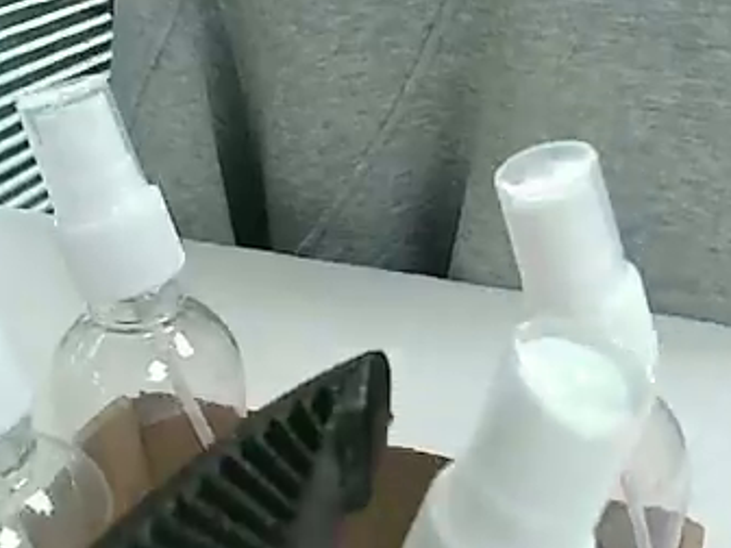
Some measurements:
Q: whats closer to the camera the surface at (712, 142) or the surface at (214, 103)
Tell me briefly.
A: Closer: the surface at (712, 142)
Q: Work out how far the surface at (544, 283) is from the camera's viewpoint. No need to be exact. Tell me briefly.
A: It's about 0.17 m away.
Q: how far away is the surface at (416, 231) from the camera in this shot
No need to be exact. Tell me briefly.
A: Looks like 0.47 m.
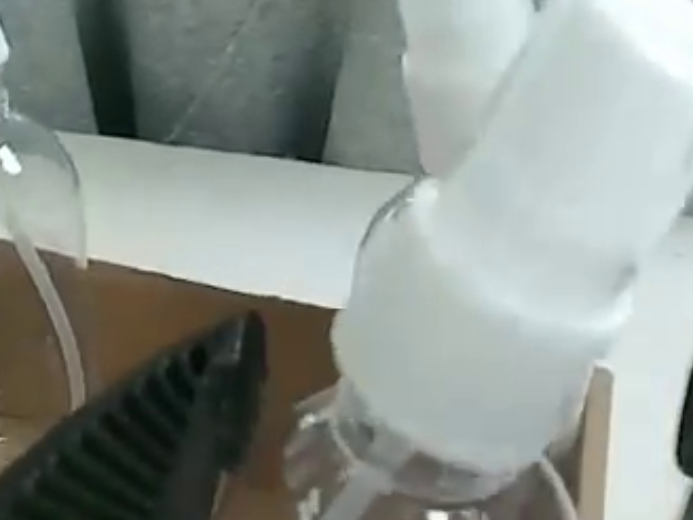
Q: whats closer to the camera the surface at (328, 206) or the surface at (77, 258)
Tell me briefly.
A: Closer: the surface at (77, 258)
Q: Work out how far the surface at (184, 489) is from the camera's viewpoint. No need to be exact. Tell me briefly.
A: It's about 0.10 m away.
Q: how far away is the surface at (615, 485) from the camera in this shot
No need to be exact. Tell me briefly.
A: Looks like 0.25 m.
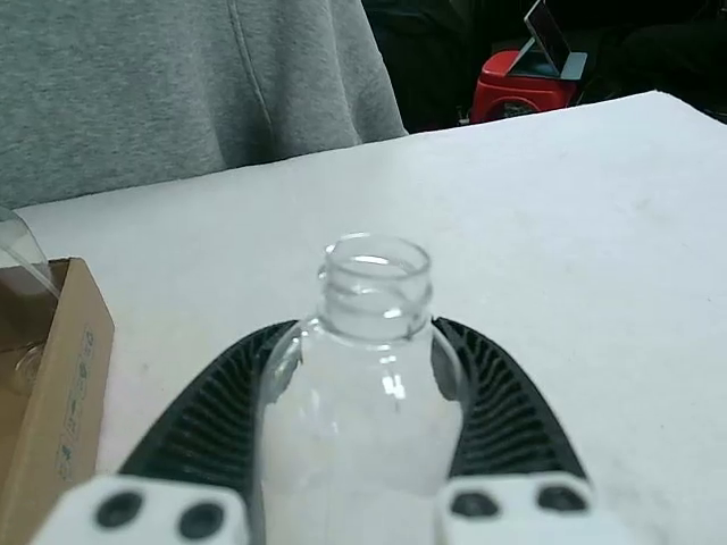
Q: whats closer to the camera the surface at (613, 450) or the surface at (141, 282)
Tell me briefly.
A: Closer: the surface at (613, 450)
Q: Work out how far the surface at (392, 210) is from the camera's viewpoint. No need to be exact. Tell me briefly.
A: It's about 0.39 m away.
Q: how far away is the surface at (465, 89) from the camera in this shot
No need to be exact. Tell me briefly.
A: Looks like 1.80 m.
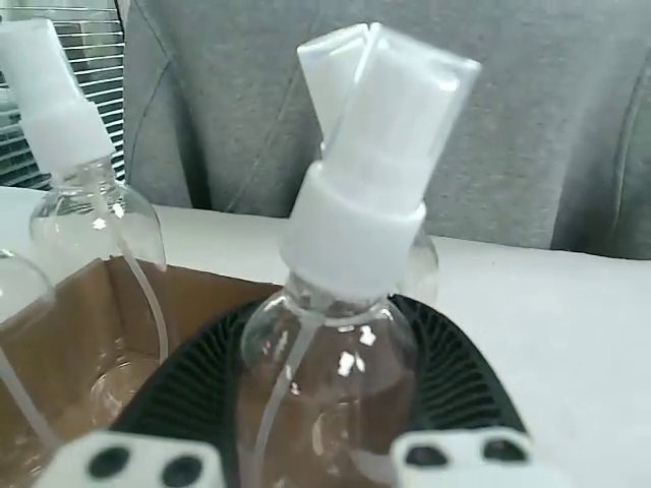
Q: whats closer to the camera the surface at (70, 465) or the surface at (576, 230)
Tell me briefly.
A: Closer: the surface at (70, 465)
Q: Work out how far the surface at (226, 40) is from the camera's viewpoint. No need to be exact. Tell me briefly.
A: It's about 0.36 m away.
Q: how far away is the surface at (488, 379) from the camera in this shot
No need to be exact. Tell me briefly.
A: Looks like 0.09 m.
